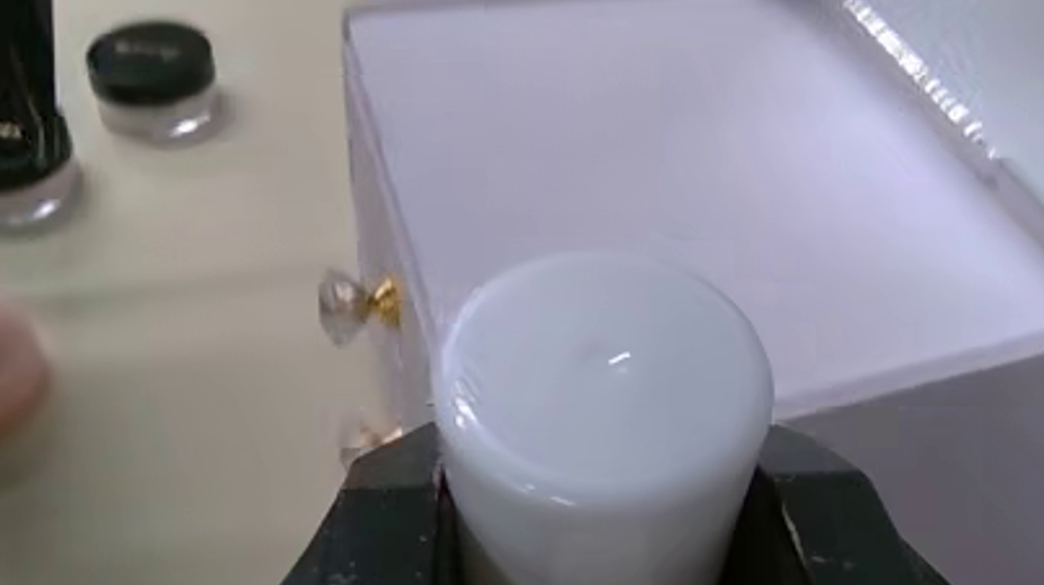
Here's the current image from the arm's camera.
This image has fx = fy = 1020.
The small bottle at 148,68 is approximately 49mm in width.
From where the picture was taken, the small bottle at 148,68 is about 420mm away.
